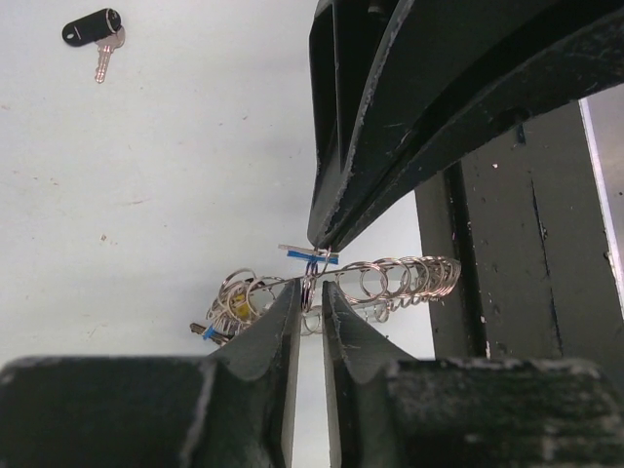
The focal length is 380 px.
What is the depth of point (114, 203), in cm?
29.5
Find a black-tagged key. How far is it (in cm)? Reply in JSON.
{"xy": [102, 23], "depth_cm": 30.9}
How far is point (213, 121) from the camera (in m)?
0.311
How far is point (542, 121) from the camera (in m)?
0.330
